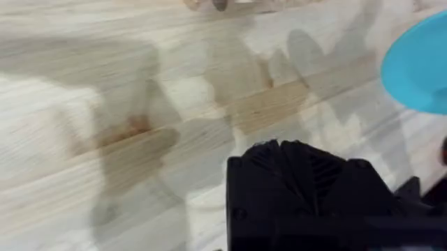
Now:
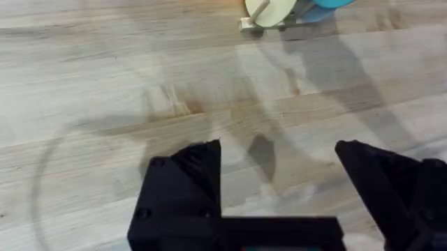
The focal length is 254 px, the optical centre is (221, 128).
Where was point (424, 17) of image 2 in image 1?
out of view
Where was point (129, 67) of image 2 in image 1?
[22, 74]
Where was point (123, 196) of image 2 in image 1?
out of view
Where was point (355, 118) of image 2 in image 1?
[329, 105]
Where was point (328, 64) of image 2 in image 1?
[303, 43]
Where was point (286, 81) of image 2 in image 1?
[257, 70]
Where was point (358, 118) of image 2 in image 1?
[331, 105]
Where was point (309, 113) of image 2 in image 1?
[283, 108]
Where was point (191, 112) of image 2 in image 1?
[136, 131]
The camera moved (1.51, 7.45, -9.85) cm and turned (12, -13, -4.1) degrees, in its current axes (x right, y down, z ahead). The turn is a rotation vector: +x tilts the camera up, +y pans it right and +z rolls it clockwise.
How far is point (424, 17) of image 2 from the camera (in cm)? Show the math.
Match in image 1: out of view, so can't triangulate
Depth by eye ≈ 50.0 cm
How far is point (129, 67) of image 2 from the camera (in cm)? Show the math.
Match in image 1: (22, 74)
Lens distortion: small
Without the rotation = (22, 74) rotated by (-12, 13, 4.1) degrees = (107, 121)
Parallax in y = 121 − 67 = 54 px
Pixels from centre = 121 − 128 = -7 px
Depth = (focal length × move down − pixels from centre × move ahead) / parallax = (254 × 7.45 − (-7) × (-9.85)) / 54 = (1892.3 − 68.95) / 54 = 1823.35 / 54 = 33.8 cm
